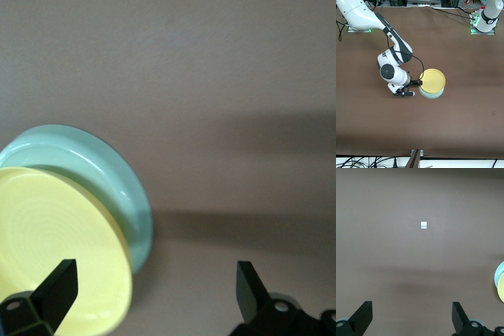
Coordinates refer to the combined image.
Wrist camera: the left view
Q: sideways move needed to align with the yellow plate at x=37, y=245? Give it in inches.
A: left by 5.2
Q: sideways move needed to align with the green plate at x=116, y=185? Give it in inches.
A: left by 1.6
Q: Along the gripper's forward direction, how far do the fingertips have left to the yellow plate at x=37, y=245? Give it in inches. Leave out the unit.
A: 4.3
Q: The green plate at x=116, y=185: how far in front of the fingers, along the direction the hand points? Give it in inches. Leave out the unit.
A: 2.8
